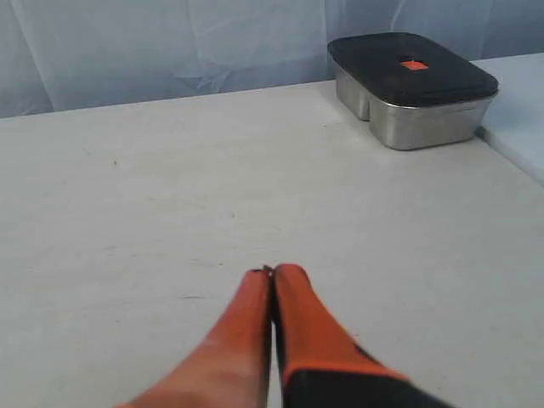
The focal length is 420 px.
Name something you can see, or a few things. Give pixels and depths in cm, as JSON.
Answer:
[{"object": "dark lid", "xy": [408, 85], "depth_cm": 49.5}]

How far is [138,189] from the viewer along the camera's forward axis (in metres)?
0.470

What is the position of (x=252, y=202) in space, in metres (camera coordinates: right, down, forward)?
(-0.019, 0.018, 0.441)

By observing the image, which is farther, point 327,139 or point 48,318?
point 327,139

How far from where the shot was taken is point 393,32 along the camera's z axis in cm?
67.1

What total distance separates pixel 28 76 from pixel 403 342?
0.667 m

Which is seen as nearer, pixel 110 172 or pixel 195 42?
pixel 110 172

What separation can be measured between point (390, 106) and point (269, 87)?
0.312 meters

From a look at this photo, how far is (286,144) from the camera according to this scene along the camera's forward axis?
0.540 m

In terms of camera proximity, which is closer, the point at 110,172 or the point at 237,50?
the point at 110,172

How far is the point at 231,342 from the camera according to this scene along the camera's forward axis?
3.13 inches

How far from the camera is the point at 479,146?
515 mm

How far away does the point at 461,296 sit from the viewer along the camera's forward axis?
13.09 inches

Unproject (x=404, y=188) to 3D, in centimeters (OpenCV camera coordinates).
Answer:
(14.3, 0.2, 45.1)

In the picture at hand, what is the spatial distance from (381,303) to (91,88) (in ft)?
1.931

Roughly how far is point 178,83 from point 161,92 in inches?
1.35

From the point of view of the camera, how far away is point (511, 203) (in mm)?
423

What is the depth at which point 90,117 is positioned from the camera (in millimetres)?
631
